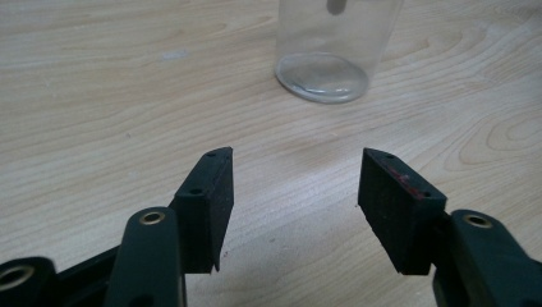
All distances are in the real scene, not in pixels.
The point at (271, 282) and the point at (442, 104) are 189 mm apart.
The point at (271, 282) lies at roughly 124 mm from the camera.
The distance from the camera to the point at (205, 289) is 120 mm.
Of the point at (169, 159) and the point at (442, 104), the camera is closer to the point at (169, 159).
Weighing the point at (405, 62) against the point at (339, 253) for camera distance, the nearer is the point at (339, 253).
